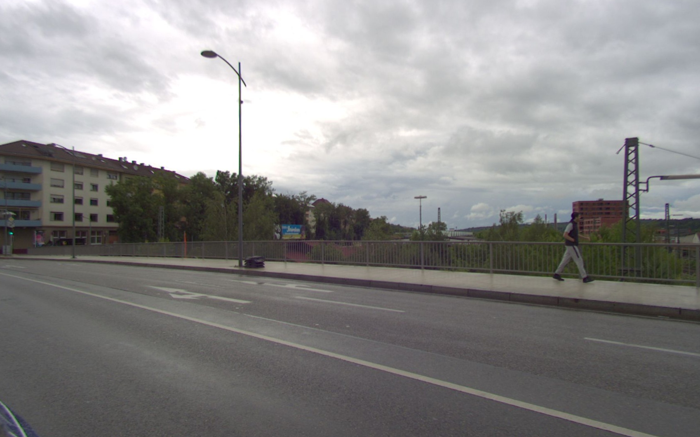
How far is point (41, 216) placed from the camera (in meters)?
70.6

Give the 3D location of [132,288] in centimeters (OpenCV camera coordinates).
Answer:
(-589, 185, 1107)

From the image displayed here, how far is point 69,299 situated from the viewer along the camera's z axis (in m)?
9.22

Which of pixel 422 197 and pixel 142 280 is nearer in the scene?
pixel 142 280

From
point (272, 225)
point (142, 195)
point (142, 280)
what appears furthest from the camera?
point (142, 195)

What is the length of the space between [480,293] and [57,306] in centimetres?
916

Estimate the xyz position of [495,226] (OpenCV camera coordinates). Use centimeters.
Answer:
(1529, 83, 4339)

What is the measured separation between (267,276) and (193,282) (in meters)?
2.91

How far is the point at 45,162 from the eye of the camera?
235 ft

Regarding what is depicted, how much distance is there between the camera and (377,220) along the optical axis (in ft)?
90.8

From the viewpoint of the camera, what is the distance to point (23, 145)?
237 ft

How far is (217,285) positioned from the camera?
39.3ft

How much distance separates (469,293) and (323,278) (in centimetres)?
497

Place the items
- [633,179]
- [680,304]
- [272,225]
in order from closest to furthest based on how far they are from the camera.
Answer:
[680,304]
[633,179]
[272,225]

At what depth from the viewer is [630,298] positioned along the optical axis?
8.02 meters

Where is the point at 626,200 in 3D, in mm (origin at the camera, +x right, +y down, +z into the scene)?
(10977, -694, 16511)

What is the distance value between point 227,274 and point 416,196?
2958cm

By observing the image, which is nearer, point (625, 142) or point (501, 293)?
point (501, 293)

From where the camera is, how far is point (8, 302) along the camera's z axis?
897cm

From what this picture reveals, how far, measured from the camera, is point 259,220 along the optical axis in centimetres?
3563

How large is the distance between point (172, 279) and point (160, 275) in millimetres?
1679

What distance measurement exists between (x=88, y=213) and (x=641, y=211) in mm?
88450

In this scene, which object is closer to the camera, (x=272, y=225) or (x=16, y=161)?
(x=272, y=225)
